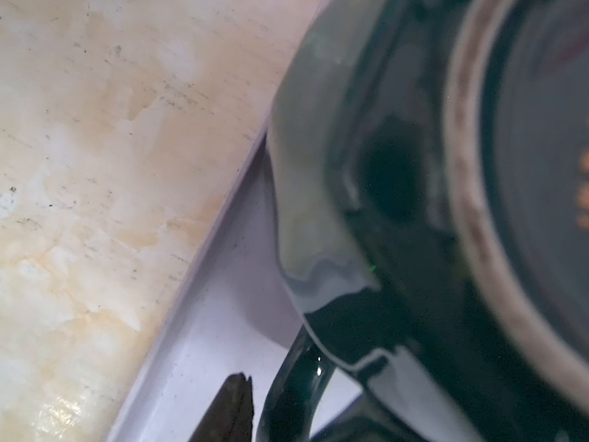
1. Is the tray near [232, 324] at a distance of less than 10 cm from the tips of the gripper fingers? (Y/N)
Y.
